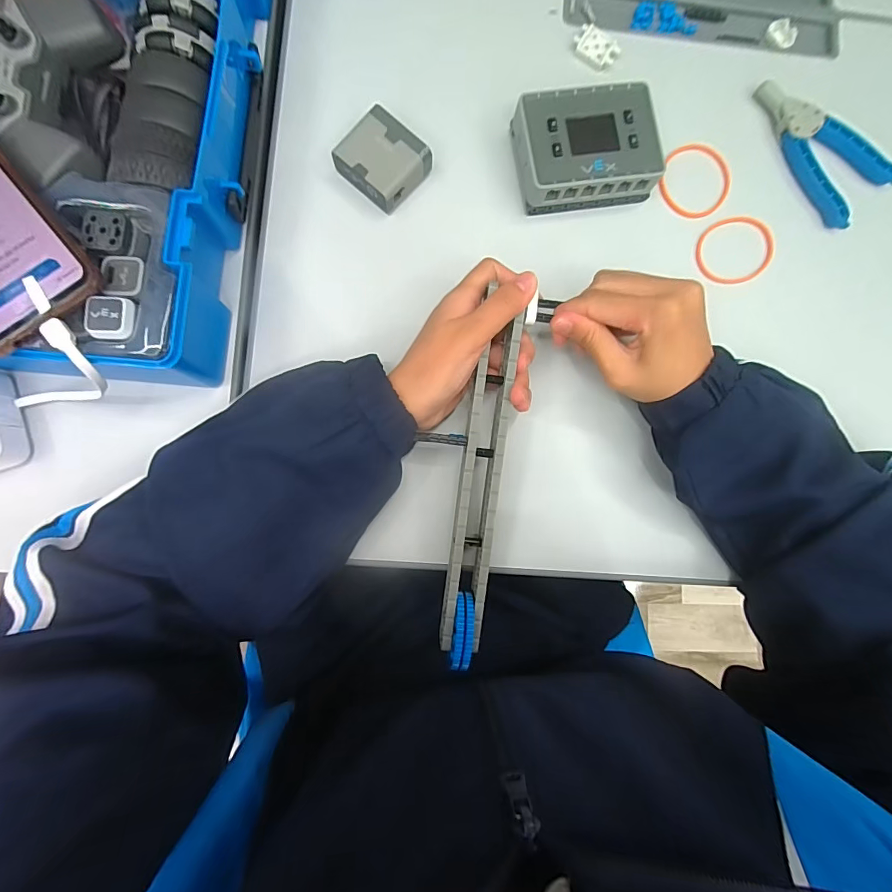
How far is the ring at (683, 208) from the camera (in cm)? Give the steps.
Opposite edges: (694, 143), (694, 220)
True size ≈ 6.2 cm
Size in the image = 220 - 143 = 77 px
Focal length ≈ 430 px
Distance = focal length × true size / size in the image = 430 × 6.2 / 77 = 34.6 cm
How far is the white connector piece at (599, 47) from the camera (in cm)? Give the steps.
Opposite edges: (574, 35), (614, 64)
True size ≈ 4.0 cm
Size in the image = √((614 - 574)² + (64 - 35)²) = 49 px
Distance = focal length × true size / size in the image = 430 × 4.0 / 49 = 35.1 cm
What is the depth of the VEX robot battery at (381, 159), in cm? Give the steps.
Opposite edges: (351, 129), (415, 189)
True size ≈ 6.7 cm
Size in the image = √((415 - 351)² + (189 - 129)²) = 88 px
Distance = focal length × true size / size in the image = 430 × 6.7 / 88 = 32.7 cm
